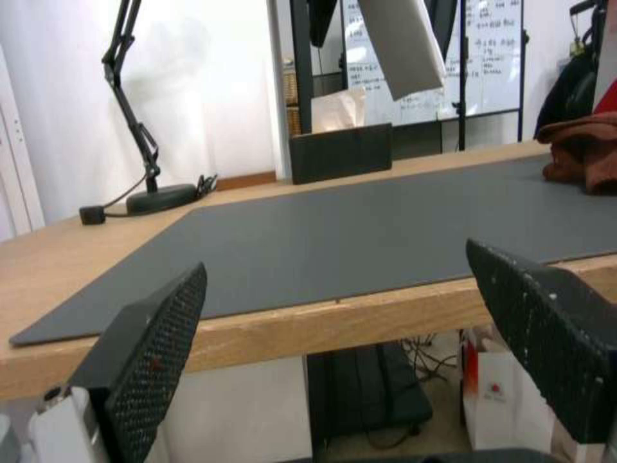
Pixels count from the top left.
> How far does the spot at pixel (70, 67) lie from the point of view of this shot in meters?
0.750 metres
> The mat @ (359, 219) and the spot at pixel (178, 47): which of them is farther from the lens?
the spot at pixel (178, 47)
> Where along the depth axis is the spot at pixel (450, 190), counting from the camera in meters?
0.424 metres
